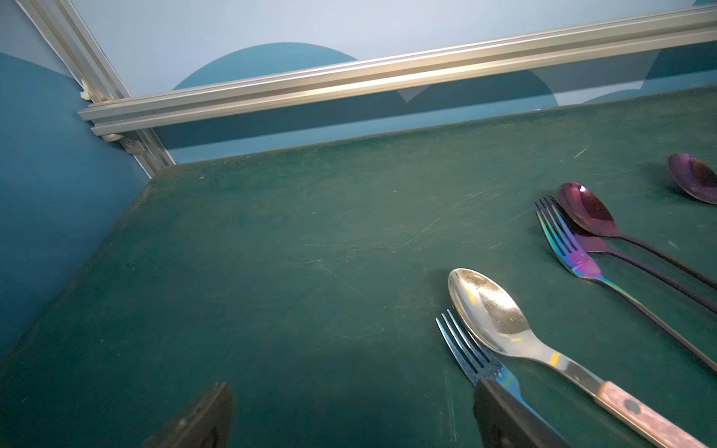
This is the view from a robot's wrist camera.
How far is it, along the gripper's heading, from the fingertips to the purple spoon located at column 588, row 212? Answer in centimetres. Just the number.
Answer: 14.2
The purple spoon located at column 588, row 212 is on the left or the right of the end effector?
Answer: right
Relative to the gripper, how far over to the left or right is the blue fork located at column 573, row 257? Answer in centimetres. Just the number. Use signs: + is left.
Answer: -17.6
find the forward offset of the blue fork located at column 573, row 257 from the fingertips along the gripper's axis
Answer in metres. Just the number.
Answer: 0.110
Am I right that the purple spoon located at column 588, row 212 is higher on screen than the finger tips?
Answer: yes
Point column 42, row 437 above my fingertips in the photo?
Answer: no
